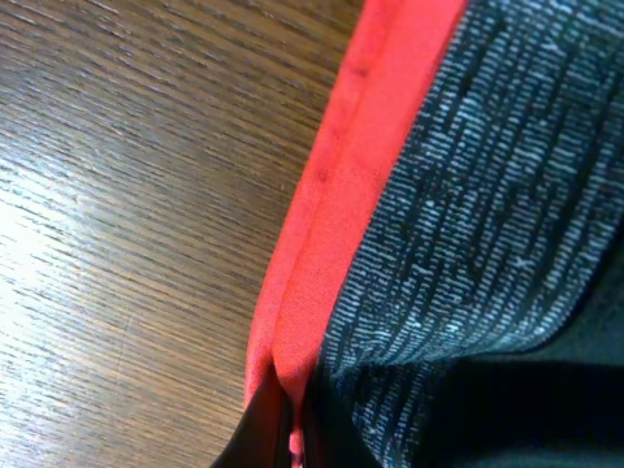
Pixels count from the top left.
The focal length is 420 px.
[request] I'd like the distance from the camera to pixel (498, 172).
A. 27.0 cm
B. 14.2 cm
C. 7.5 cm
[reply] C
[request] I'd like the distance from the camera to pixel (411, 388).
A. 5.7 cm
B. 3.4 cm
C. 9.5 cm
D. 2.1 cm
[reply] C
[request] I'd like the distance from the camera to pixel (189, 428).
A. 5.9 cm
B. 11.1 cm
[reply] B
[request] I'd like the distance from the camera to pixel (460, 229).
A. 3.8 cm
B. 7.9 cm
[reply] B
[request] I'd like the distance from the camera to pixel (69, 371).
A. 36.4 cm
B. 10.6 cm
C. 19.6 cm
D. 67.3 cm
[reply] B
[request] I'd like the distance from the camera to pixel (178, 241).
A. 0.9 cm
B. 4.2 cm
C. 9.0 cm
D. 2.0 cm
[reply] C
